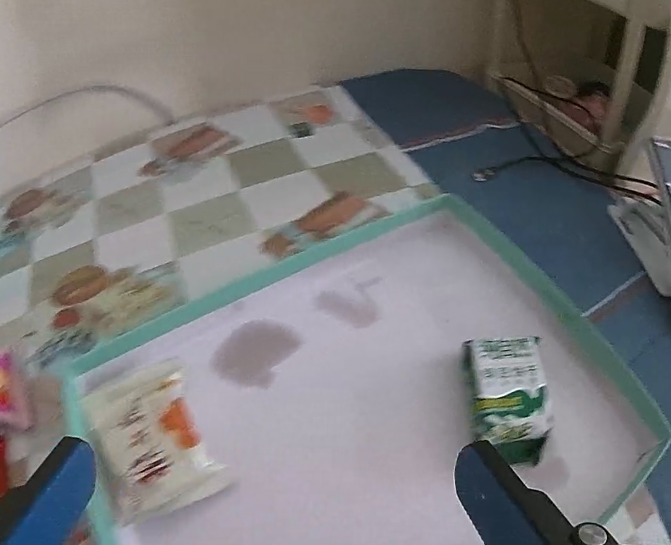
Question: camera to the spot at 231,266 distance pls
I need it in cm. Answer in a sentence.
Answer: From the viewpoint of this photo, the spot at 231,266 is 30.1 cm away.

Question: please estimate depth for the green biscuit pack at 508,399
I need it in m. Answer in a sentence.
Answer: The distance from the camera to the green biscuit pack at 508,399 is 0.206 m.

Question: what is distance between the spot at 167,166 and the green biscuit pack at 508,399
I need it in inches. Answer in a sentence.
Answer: Measured point to point, the spot at 167,166 and the green biscuit pack at 508,399 are 14.0 in apart.

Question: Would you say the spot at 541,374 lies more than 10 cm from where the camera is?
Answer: yes

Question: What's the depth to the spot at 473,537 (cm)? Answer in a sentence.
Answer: The estimated depth of the spot at 473,537 from the camera is 18.2 cm.

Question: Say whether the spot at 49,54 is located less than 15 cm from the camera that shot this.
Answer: no

